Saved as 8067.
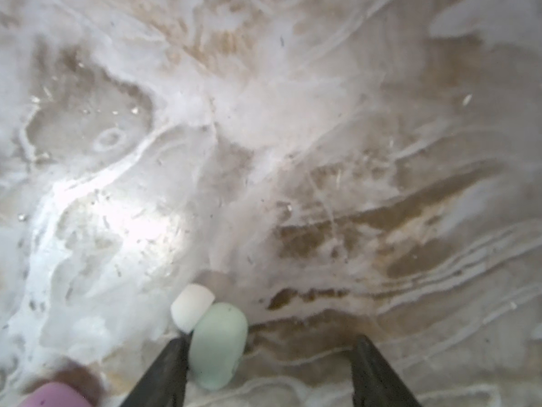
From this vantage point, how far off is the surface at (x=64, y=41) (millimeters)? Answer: 77 mm
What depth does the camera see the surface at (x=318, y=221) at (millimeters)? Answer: 90 mm
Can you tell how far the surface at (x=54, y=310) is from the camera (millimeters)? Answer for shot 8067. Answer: 96 mm
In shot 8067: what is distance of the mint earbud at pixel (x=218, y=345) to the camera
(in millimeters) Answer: 92 mm
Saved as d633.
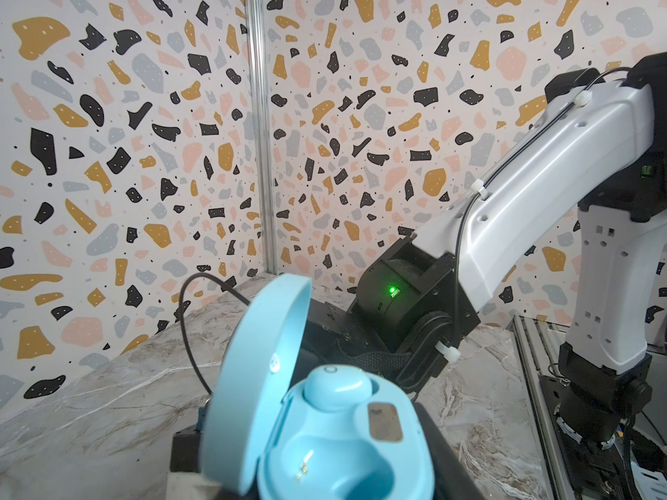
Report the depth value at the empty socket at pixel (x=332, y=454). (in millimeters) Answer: 66 mm
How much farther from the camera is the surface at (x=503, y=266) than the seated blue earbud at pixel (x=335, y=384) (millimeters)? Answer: 121 mm
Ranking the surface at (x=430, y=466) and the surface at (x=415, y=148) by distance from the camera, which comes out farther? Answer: The surface at (x=415, y=148)
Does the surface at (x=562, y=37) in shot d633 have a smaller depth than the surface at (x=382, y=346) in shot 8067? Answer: No
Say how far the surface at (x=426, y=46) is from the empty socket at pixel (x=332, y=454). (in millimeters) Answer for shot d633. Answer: 749 mm
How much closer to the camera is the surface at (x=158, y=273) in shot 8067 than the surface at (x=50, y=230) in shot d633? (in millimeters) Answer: 356 mm
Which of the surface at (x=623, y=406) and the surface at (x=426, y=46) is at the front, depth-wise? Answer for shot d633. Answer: The surface at (x=623, y=406)
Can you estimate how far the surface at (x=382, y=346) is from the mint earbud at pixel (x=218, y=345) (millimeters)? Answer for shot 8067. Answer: 52 mm
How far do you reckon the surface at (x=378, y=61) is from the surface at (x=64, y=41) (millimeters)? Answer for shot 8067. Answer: 83 mm
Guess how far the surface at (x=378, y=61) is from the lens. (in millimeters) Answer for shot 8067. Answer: 79 mm
